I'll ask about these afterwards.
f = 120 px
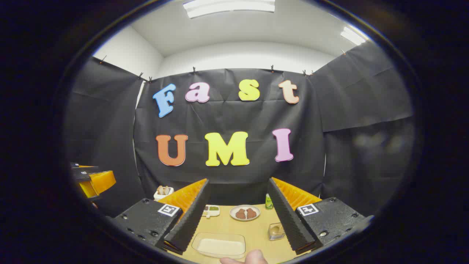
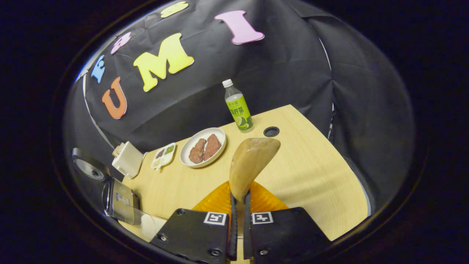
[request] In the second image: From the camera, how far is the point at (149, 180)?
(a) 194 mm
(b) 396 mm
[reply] b
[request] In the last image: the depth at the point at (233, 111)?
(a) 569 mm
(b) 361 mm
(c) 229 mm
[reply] b
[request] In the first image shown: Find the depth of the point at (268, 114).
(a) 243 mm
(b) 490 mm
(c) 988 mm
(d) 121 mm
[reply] c
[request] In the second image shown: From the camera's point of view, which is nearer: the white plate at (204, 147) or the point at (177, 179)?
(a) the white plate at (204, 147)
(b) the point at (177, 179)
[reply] b
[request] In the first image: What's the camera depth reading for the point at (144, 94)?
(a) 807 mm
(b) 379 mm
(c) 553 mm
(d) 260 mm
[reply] a
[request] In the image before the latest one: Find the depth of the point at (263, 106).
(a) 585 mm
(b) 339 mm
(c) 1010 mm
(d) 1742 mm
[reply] c
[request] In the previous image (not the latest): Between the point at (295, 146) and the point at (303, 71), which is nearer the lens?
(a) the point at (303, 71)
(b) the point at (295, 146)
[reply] b
